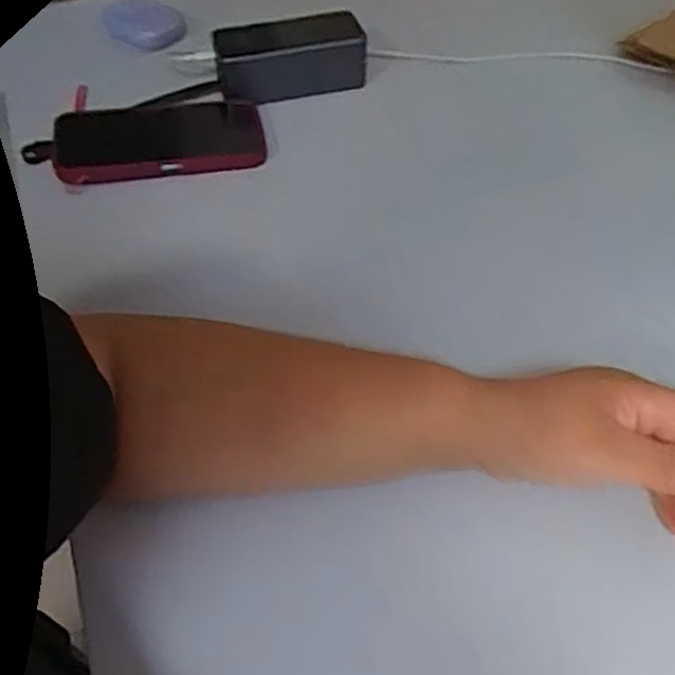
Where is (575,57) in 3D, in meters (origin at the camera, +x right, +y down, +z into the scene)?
(0.246, -0.289, 0.744)

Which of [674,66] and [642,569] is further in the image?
[674,66]

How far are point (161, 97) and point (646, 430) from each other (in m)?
0.50

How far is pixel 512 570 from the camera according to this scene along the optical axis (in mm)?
366

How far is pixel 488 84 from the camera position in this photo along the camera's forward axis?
2.337ft

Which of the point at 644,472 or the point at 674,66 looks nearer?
the point at 644,472

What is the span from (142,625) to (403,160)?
48.2cm

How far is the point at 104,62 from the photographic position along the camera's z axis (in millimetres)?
675

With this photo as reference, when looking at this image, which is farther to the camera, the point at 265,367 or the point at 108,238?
the point at 108,238

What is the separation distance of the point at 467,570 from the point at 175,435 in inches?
6.56

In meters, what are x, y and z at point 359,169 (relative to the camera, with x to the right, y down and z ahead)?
(0.021, -0.161, 0.690)

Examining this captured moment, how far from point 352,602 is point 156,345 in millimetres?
170

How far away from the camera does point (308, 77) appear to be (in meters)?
0.67

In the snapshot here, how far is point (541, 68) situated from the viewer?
0.72 meters

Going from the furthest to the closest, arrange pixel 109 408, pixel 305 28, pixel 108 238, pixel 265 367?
pixel 305 28
pixel 108 238
pixel 265 367
pixel 109 408

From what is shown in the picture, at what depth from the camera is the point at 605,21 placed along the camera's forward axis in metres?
1.03

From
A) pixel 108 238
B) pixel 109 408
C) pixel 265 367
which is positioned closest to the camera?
pixel 109 408

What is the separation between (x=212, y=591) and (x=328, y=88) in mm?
488

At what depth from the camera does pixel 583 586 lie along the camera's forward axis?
364mm

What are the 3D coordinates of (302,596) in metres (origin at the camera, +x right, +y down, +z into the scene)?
(-0.018, 0.134, 0.373)

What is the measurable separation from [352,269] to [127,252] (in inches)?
8.33

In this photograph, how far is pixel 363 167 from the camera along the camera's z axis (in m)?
0.69

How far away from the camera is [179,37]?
74.5 centimetres
